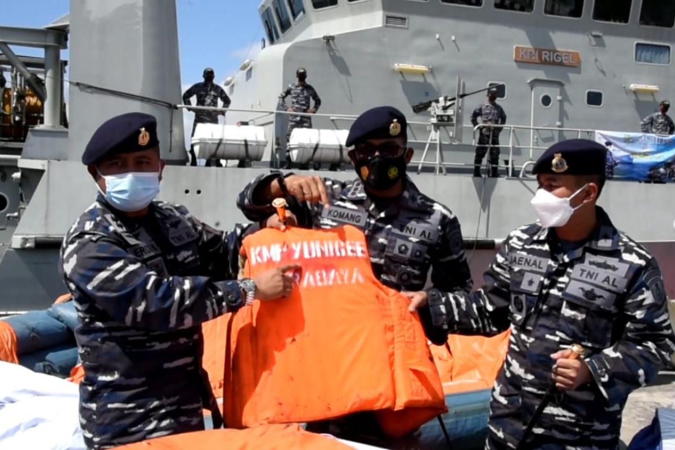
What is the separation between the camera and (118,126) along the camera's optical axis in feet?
5.44

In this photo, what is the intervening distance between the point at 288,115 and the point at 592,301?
5.18 meters

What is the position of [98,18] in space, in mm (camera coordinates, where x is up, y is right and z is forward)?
(1737, -2016, 5305)

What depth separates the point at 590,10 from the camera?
819cm

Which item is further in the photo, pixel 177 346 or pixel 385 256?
pixel 385 256

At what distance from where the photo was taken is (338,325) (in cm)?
168

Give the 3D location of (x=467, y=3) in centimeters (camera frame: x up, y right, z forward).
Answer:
(272, 159, 771)

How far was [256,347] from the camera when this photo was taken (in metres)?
1.65

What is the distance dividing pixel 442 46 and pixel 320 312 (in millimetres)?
6569

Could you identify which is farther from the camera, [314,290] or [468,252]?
[468,252]

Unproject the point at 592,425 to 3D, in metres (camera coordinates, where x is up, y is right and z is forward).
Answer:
(-0.55, 0.69, 1.71)

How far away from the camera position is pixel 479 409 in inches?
133

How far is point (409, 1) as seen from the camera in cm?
750

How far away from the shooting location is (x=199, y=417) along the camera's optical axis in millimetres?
1747

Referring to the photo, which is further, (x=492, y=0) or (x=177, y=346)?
(x=492, y=0)

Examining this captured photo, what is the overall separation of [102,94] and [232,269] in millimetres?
3935

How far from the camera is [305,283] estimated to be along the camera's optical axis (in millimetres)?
1697

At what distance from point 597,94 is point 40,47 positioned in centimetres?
679

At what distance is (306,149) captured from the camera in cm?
584

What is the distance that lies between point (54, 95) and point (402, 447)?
6207mm

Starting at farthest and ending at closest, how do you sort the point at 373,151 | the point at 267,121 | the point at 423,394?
the point at 267,121
the point at 373,151
the point at 423,394

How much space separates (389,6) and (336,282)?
639cm

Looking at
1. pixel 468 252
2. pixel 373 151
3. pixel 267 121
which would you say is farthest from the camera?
pixel 267 121
